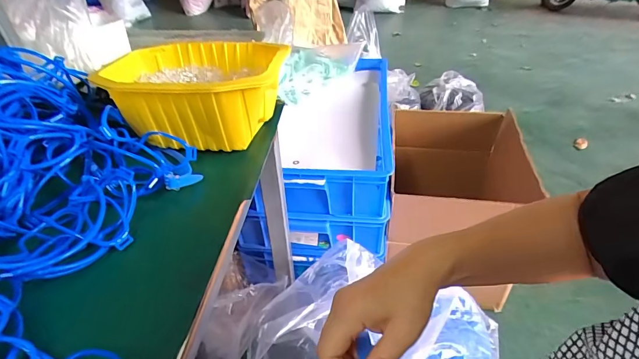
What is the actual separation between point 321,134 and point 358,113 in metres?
0.15

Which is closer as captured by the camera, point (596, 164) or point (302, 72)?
point (302, 72)

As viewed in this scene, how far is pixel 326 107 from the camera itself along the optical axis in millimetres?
1214

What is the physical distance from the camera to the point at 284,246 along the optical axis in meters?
0.88

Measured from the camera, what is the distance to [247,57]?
23.18 inches

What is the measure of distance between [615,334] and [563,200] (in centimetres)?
16.3

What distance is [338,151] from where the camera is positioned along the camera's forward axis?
1.37m

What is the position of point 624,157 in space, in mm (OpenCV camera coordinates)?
(1367, -98, 1681)

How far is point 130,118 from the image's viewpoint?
1.730ft

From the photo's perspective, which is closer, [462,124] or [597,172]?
[462,124]

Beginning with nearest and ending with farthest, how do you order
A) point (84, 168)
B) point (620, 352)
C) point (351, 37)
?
point (620, 352)
point (84, 168)
point (351, 37)

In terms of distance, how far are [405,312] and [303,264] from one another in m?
0.74

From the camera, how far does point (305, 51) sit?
3.944 feet

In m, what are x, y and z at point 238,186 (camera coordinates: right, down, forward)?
(-0.115, 0.010, 0.534)

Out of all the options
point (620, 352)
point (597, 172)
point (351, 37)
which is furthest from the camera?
point (351, 37)

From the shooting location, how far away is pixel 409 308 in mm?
286

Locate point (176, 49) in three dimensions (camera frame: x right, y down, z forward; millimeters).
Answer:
(-228, -208, 596)

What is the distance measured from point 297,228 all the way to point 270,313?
23.0cm

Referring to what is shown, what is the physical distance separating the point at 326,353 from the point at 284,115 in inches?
38.32

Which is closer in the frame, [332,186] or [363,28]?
[332,186]

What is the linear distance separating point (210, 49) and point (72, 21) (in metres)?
0.35

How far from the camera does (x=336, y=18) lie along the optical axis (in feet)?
6.09

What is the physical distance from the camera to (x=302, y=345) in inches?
27.03
